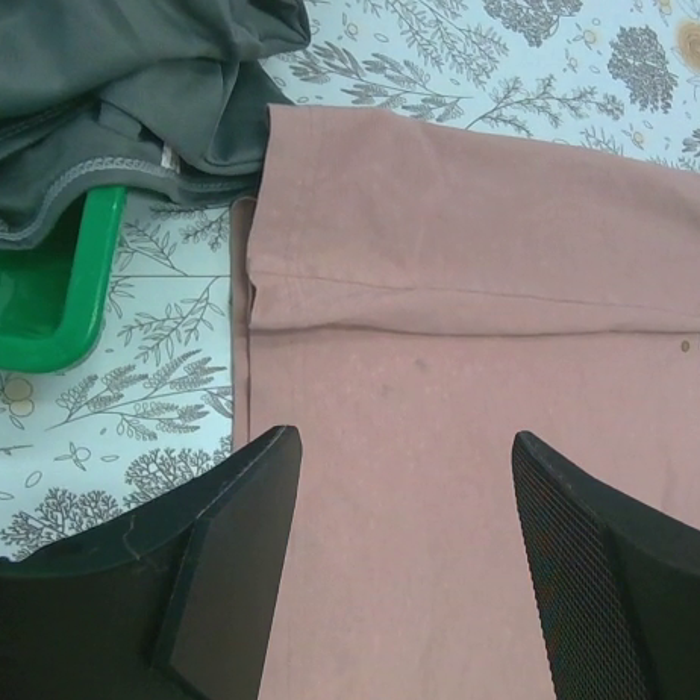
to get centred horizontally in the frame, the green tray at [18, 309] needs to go right.
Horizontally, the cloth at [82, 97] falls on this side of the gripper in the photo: left
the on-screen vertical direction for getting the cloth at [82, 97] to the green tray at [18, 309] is down
